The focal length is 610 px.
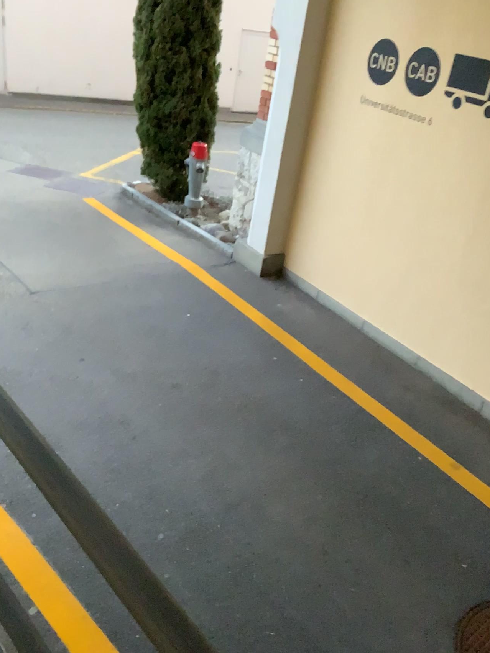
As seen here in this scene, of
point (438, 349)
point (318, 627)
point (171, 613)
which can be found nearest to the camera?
point (171, 613)

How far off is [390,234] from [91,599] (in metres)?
3.52

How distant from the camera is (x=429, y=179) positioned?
4547 mm

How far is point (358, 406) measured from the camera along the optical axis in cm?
424

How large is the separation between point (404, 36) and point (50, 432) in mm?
3757

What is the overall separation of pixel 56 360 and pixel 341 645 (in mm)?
2570

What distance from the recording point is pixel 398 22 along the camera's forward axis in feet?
15.2

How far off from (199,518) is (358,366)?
203cm

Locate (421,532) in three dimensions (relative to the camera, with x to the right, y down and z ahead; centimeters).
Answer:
(95, 111, 329)

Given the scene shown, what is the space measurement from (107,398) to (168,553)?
1.27 m

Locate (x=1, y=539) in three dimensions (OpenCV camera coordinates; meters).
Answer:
(-0.46, 0.40, 1.16)

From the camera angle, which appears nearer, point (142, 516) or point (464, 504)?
point (142, 516)

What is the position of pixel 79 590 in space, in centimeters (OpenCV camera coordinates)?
(-70, 111, 256)

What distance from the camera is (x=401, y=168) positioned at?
4768mm

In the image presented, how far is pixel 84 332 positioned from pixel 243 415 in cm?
142

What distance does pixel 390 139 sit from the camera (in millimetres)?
4840

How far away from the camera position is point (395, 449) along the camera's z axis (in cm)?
389

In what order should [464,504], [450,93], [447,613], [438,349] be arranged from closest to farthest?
[447,613]
[464,504]
[450,93]
[438,349]

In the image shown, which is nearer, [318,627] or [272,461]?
[318,627]

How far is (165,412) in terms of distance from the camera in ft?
12.7

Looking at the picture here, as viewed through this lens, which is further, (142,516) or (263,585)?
(142,516)

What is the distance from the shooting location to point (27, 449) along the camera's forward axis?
779 millimetres

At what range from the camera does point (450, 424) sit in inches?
166
